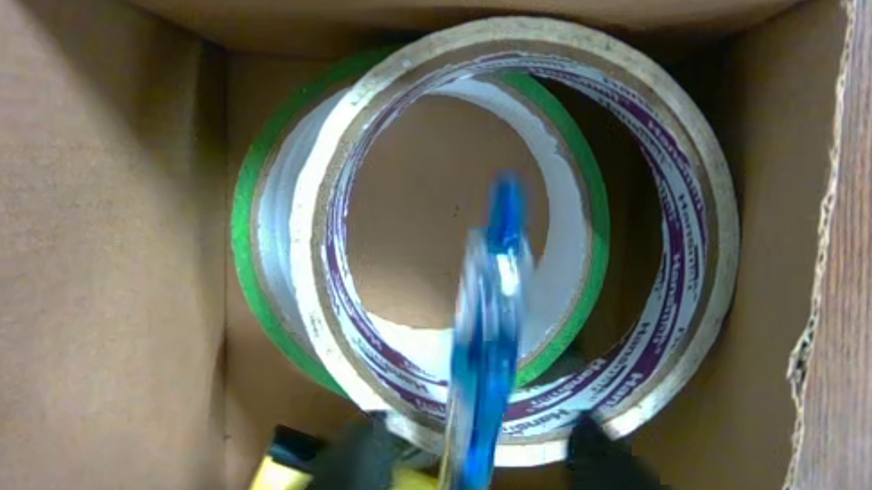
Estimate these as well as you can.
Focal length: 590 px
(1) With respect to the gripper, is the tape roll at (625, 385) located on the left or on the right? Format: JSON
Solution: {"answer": "right"}
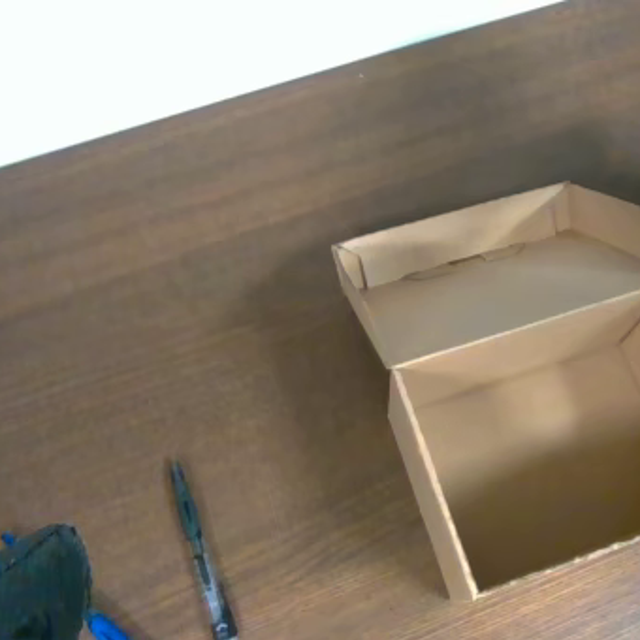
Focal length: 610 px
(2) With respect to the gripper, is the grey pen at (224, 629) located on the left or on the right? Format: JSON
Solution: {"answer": "left"}
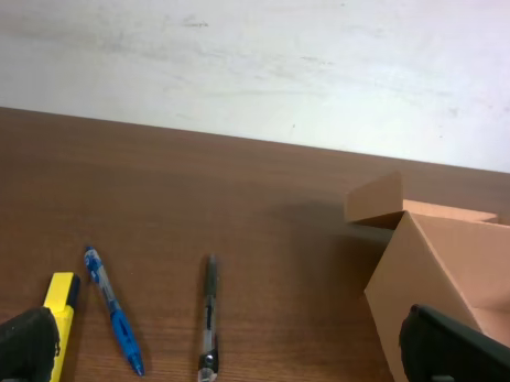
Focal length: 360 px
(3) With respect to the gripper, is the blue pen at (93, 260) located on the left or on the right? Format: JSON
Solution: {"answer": "left"}
